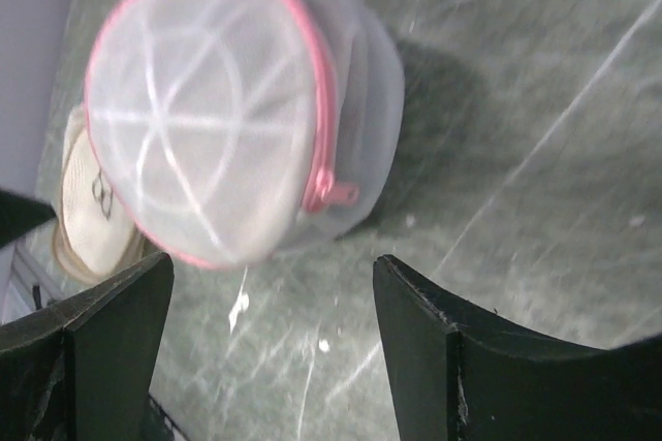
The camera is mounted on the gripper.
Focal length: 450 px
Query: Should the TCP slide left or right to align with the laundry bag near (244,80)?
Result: Pretty sure it's left.
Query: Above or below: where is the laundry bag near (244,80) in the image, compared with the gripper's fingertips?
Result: In the image, the laundry bag near (244,80) is above the gripper's fingertips.
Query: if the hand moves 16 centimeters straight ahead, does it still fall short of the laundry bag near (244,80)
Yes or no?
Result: no
